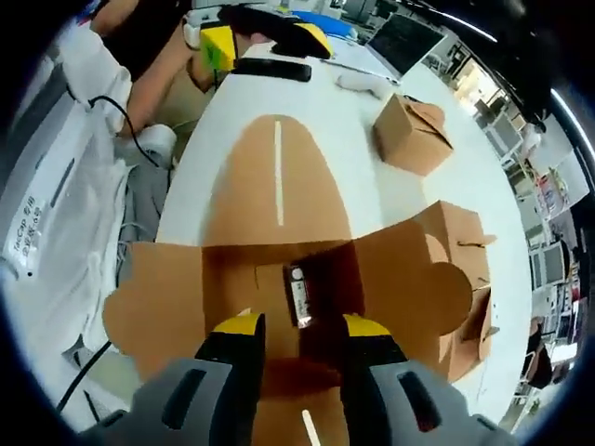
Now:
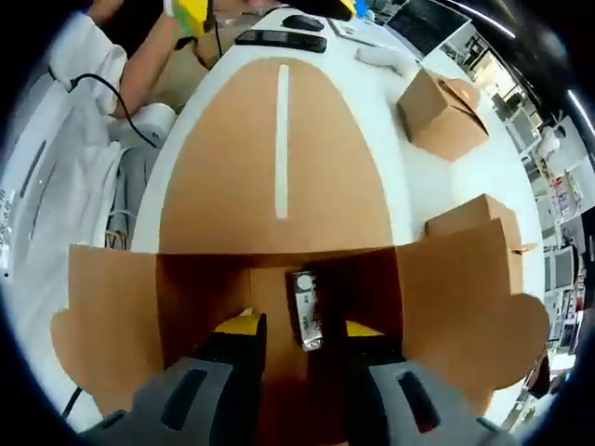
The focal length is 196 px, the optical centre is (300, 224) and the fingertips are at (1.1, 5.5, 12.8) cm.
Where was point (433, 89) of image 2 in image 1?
[401, 114]
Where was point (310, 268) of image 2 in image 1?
[300, 262]
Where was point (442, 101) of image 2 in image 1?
[408, 125]
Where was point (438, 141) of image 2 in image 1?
[410, 159]
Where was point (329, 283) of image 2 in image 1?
[314, 274]
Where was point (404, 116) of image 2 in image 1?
[379, 137]
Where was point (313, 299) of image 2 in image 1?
[304, 286]
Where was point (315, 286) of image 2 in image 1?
[304, 277]
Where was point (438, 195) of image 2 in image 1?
[410, 206]
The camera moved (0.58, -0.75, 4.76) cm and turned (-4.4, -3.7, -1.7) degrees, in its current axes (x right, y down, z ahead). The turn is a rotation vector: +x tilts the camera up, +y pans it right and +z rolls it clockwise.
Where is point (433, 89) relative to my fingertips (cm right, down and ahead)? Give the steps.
In image 1: (401, 114)
Lens distortion: too large to triangulate
Depth ≈ 15.0 cm
Right of the camera ≈ 15.8 cm
Down from the camera ≈ -16.0 cm
Offset = (right, down, depth) - fingertips = (15.8, -16.0, 15.0) - (1.1, 5.5, 12.8) = (14.7, -21.5, 2.2) cm
Would closing now pinch that exact spot? no
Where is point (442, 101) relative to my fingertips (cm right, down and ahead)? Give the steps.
In image 1: (408, 125)
Lens distortion: too large to triangulate
Depth ≈ 14.0 cm
Right of the camera ≈ 15.6 cm
Down from the camera ≈ -13.5 cm
Offset = (right, down, depth) - fingertips = (15.6, -13.5, 14.0) - (1.1, 5.5, 12.8) = (14.5, -19.0, 1.2) cm
Would closing now pinch that exact spot? no
